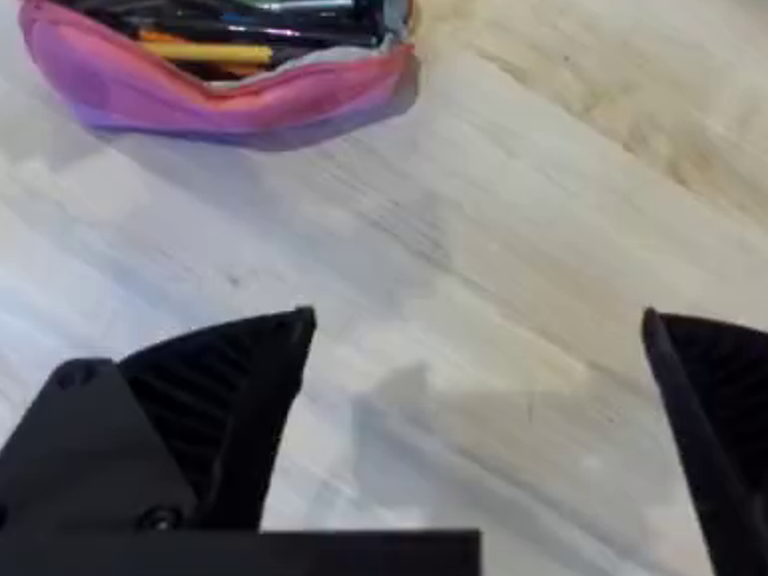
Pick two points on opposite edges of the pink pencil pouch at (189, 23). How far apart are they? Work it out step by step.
Real size ≈ 21.1 cm
Endpoints: (20, 23), (407, 23)
Size in pixels = 407 - 20 = 387 px
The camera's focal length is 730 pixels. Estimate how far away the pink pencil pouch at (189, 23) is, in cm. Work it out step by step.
Depth = focal length × real size / size in pixels = 730 × 21.1 / 387 = 39.8 cm
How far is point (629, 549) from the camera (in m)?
0.454
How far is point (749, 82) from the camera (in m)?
0.504
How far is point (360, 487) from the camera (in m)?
0.446
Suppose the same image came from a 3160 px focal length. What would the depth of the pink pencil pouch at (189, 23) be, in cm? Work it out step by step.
Depth = focal length × real size / size in pixels = 3160 × 21.1 / 387 = 172.3 cm
